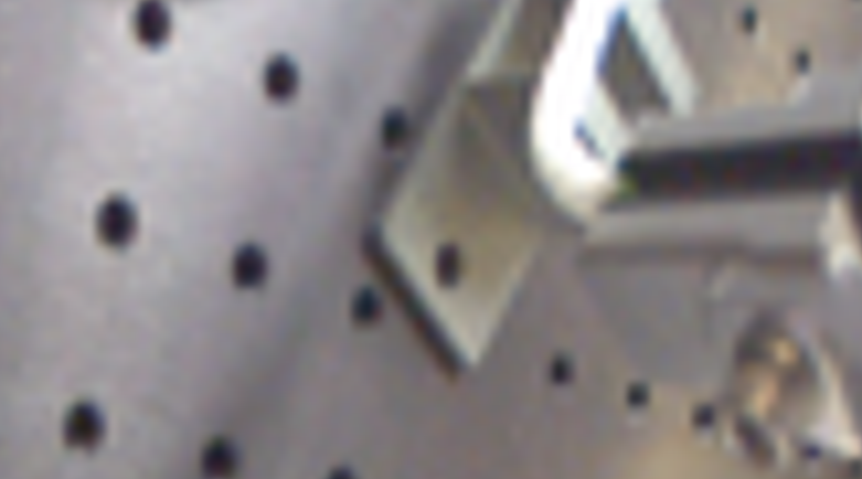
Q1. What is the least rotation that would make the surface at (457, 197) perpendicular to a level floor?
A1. 88 degrees

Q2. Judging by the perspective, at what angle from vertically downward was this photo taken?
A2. 38 degrees

